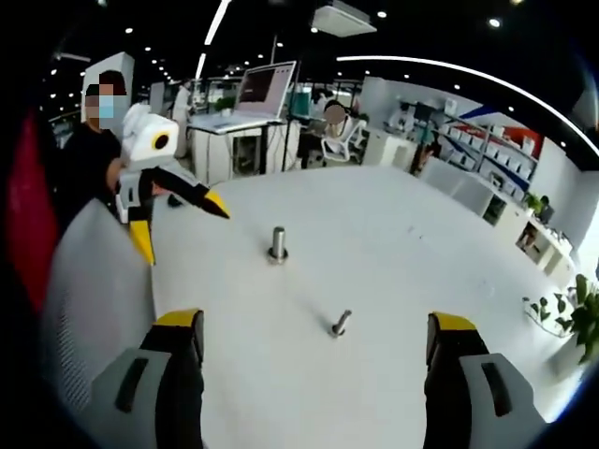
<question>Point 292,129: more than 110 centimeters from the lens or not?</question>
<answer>yes</answer>
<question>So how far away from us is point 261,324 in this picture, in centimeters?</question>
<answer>23.7 centimeters</answer>
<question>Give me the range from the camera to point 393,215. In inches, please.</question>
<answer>21.2 inches</answer>
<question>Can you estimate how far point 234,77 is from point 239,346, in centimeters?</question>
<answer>501.1 centimeters</answer>
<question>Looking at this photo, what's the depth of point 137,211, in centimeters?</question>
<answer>15.9 centimeters</answer>
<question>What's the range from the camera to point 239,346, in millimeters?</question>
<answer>204 millimeters</answer>
